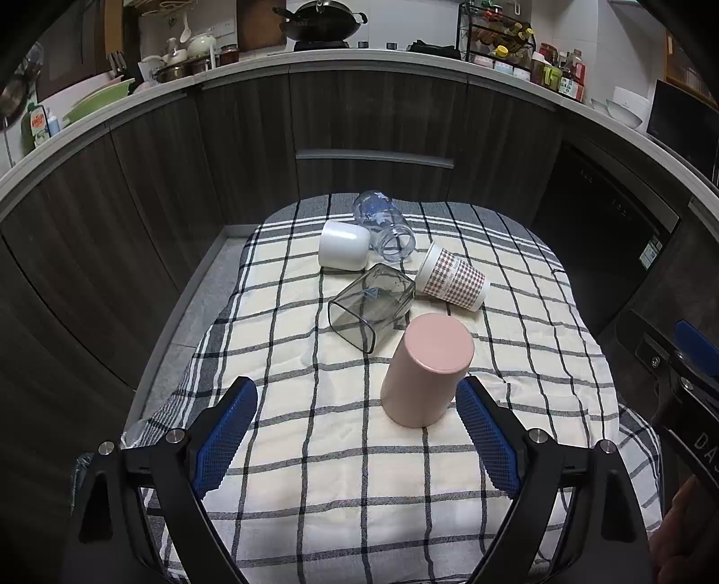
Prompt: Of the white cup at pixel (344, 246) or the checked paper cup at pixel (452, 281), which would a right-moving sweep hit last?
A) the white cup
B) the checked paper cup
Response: B

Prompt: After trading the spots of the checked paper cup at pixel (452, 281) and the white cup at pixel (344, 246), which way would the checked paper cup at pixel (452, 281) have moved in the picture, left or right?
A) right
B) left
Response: B

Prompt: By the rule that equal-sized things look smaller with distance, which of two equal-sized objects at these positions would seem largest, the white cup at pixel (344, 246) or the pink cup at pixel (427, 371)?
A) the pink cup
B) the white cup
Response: A

